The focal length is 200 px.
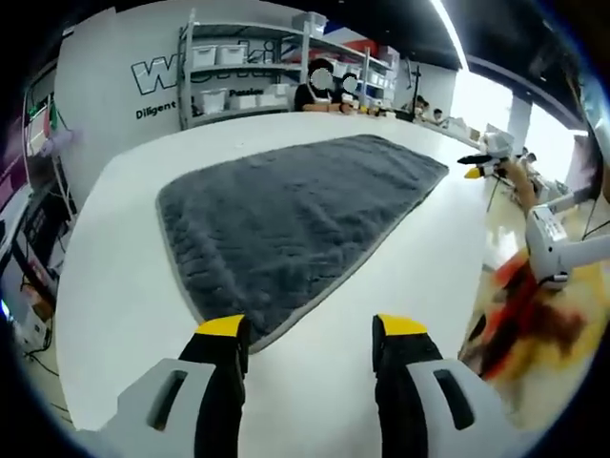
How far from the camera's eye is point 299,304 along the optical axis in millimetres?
155

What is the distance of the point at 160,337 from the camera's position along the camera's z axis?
0.376 feet

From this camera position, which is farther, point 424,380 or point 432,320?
point 432,320

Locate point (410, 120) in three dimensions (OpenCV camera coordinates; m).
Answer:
(1.183, -1.255, 1.891)

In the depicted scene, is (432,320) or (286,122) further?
(286,122)

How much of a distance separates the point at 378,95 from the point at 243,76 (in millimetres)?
3411

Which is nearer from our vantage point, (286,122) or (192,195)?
(192,195)

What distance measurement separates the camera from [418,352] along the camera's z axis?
65 mm

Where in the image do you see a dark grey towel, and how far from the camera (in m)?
(295, 224), 0.230 m

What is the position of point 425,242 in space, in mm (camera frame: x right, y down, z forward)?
(149, 18, 226)

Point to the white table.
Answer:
[124,286]

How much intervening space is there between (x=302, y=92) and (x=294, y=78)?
1.725 metres

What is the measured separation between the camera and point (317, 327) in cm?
14.2

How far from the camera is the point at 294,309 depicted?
15.2cm

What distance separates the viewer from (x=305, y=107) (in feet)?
4.467

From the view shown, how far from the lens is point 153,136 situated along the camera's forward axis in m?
1.720

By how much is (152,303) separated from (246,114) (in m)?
2.765

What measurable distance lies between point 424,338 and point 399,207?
23.7cm

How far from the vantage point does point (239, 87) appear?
2202 mm
